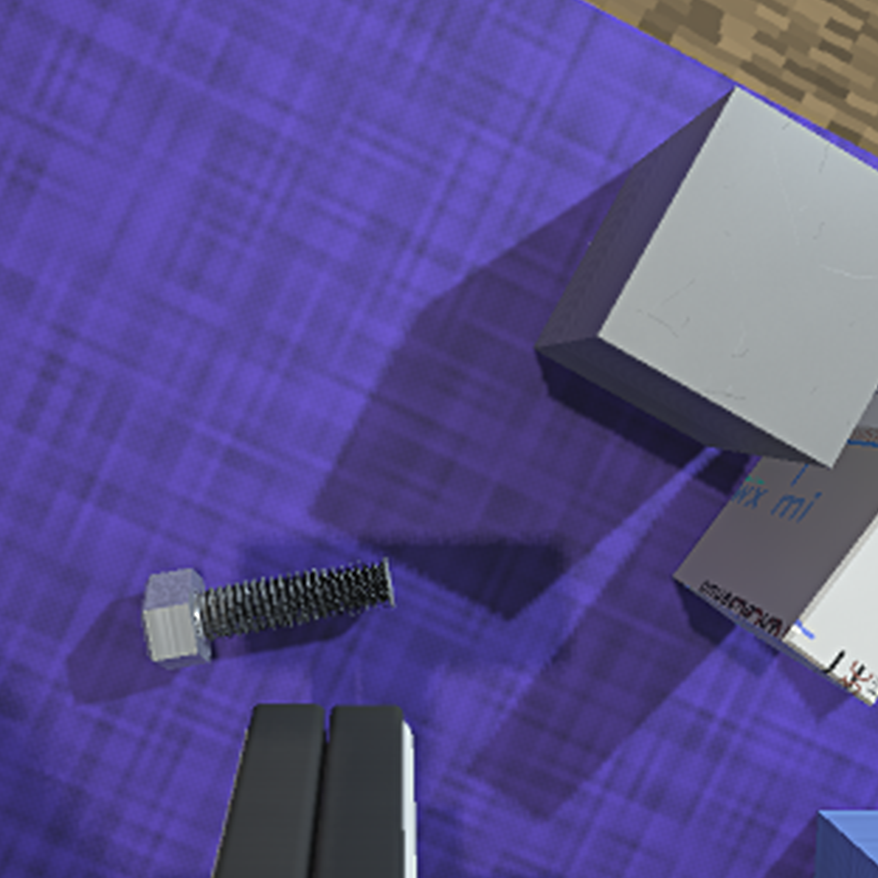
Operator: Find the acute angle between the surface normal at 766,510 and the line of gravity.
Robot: 90 deg
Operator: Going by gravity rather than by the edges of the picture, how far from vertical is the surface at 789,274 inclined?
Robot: 90 deg
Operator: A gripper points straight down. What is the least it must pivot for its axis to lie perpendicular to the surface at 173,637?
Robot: 0 deg
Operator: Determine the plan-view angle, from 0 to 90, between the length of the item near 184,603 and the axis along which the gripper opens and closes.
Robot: 10 deg
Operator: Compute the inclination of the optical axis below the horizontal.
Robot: 82 deg
